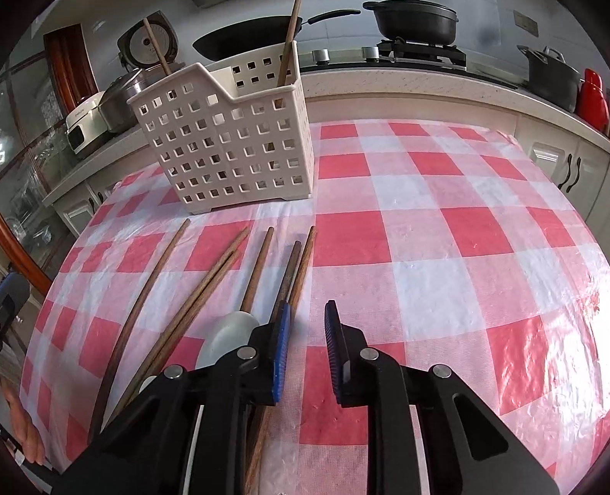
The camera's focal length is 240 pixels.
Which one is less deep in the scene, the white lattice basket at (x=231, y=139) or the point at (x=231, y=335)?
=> Going with the point at (x=231, y=335).
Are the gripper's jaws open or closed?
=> The gripper's jaws are open, with a gap between them.
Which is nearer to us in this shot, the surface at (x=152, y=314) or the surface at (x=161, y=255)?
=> That would be the surface at (x=152, y=314).
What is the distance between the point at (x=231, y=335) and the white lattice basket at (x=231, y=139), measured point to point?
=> About 15.0 centimetres apart.
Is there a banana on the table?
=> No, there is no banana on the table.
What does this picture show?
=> A robot gripper reaches over a table with a red and white checked cloth, where chopsticks and a pale spoon lie in front of a white perforated basket, with a kitchen counter, pots and a pan behind.
